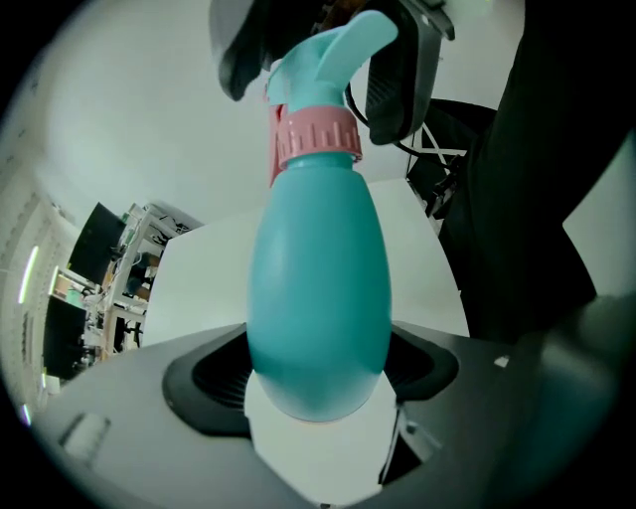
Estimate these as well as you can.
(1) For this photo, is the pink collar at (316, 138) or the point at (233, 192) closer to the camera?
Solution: pink collar at (316, 138)
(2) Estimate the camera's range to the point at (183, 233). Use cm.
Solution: 136.3
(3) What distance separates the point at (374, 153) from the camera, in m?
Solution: 0.863
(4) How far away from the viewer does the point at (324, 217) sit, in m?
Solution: 0.066
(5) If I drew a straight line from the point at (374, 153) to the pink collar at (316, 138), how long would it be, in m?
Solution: 1.058
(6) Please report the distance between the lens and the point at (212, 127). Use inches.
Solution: 25.0
